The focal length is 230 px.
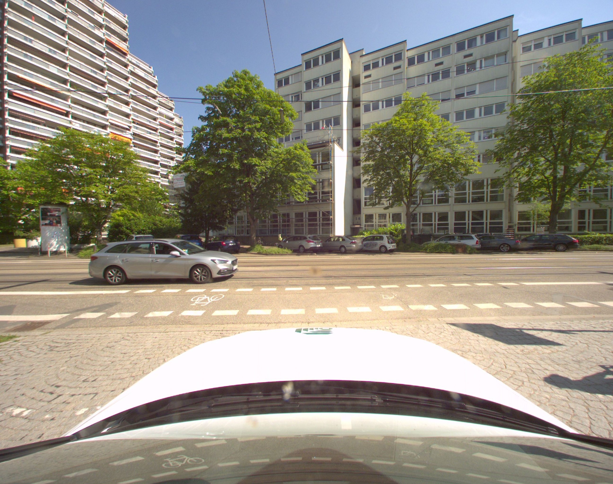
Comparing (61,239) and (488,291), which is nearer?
(488,291)

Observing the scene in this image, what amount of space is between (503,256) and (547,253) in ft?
15.9

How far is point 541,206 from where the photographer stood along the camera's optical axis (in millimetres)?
28157

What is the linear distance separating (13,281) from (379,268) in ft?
44.5

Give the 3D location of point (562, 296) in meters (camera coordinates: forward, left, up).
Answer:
(5.53, -6.07, -1.34)

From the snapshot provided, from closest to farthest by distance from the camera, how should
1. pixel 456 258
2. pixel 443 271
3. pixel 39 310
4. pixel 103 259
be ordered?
pixel 39 310
pixel 103 259
pixel 443 271
pixel 456 258

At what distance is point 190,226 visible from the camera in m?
23.0

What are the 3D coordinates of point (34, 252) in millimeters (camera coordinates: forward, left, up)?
(20870, 25119, -1111)

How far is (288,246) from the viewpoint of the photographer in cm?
1928

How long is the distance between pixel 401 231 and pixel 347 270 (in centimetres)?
1758

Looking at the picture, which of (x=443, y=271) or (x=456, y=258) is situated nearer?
(x=443, y=271)

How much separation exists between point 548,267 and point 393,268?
6.62 metres

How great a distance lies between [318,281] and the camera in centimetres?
748

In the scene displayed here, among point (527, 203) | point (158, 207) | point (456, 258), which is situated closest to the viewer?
point (456, 258)

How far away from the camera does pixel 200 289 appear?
6.76m

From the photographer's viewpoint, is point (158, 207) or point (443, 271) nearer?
point (443, 271)

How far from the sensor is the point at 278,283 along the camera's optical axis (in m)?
7.35

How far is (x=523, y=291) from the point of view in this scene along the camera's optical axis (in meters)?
6.06

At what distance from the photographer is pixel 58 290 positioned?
22.3ft

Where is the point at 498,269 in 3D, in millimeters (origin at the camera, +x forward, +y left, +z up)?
(9358, -7669, -1164)

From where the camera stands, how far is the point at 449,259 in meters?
12.8

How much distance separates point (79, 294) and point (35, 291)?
5.42 feet

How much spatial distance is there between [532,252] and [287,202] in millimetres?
22806
